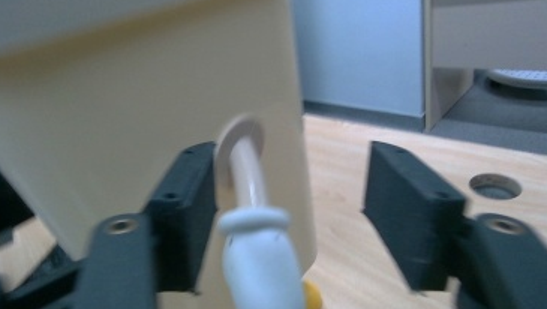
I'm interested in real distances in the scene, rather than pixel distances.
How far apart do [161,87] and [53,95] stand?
3.0 cm

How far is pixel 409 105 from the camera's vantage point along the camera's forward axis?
1.654 metres

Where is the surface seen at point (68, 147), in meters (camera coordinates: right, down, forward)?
(-0.056, -0.002, 0.087)

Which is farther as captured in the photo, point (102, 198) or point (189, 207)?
point (102, 198)

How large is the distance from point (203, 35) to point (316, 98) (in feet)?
6.525

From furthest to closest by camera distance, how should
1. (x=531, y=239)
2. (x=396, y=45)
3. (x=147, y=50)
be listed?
(x=396, y=45)
(x=147, y=50)
(x=531, y=239)

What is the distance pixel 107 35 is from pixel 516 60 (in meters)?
1.570

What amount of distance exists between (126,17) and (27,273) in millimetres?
493

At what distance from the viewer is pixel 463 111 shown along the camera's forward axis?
171.5 centimetres

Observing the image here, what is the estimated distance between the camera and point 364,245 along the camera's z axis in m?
0.349

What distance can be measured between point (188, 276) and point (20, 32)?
0.225ft

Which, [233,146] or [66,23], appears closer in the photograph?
[66,23]

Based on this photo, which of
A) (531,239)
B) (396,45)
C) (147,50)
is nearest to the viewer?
(531,239)

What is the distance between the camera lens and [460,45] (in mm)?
1370

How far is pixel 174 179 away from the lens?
3.00 inches

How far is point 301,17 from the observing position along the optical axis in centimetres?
180.8

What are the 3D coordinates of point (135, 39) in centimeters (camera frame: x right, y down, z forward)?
(-3.9, -3.3, 9.1)

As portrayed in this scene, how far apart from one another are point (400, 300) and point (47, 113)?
30.0 centimetres

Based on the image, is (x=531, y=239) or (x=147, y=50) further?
(x=147, y=50)

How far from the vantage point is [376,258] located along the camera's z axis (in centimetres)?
33.1

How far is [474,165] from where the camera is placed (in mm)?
419

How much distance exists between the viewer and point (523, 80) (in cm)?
163.5

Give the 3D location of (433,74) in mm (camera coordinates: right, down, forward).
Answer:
(753, -378, 1536)
